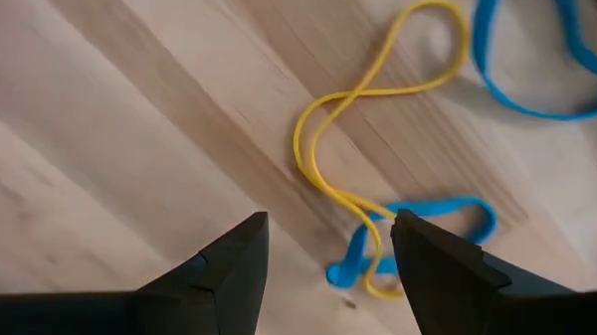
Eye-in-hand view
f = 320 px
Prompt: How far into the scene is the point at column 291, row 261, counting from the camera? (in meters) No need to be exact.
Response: Depth: 0.14 m.

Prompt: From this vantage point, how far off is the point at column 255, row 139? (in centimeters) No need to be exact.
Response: The point at column 255, row 139 sits about 13 cm away.

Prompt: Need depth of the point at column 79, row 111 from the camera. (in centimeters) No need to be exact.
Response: Somewhere near 12 cm.

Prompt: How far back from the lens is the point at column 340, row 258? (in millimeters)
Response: I'd say 145 mm.

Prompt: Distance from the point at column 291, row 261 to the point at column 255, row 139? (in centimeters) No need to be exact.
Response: About 6 cm.

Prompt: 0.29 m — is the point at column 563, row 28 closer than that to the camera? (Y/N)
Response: Y.

